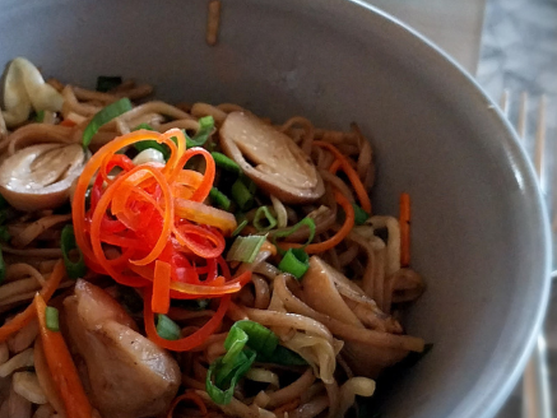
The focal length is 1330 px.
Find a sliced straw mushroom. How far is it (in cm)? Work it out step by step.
Position in the image: (270, 158)
Endpoints: (223, 120), (318, 196)
Size in pixels = sqrt((318 - 223)**2 + (196 - 120)**2) = 122 px
Real size ~ 3.6 cm
Distance from the camera = focal length * real size / size in pixels = 1330 * 3.6 / 122 = 39.2 cm
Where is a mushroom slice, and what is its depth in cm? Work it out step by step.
Position in the image: (119, 357)
Endpoints: (74, 288), (156, 414)
Size in pixels = sqrt((156 - 74)**2 + (414 - 288)**2) = 150 px
Real size ~ 3.8 cm
Distance from the camera = focal length * real size / size in pixels = 1330 * 3.8 / 150 = 33.7 cm
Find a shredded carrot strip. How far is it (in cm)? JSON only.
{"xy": [70, 382], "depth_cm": 34.8}
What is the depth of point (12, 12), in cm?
39.9
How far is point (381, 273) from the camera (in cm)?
37.1
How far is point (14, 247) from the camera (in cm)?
38.6
